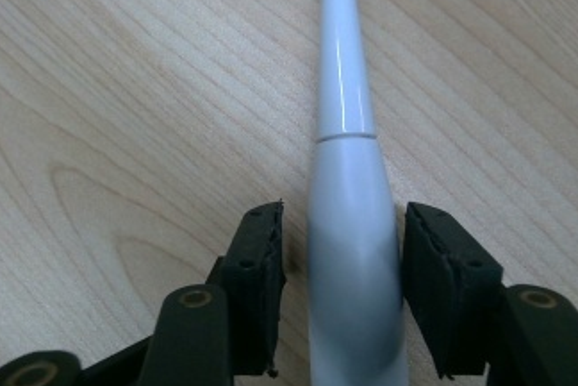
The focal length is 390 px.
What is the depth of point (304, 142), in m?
0.114
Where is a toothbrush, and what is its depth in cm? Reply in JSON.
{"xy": [357, 349], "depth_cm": 8.2}
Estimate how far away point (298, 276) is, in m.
0.111
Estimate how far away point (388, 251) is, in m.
0.086
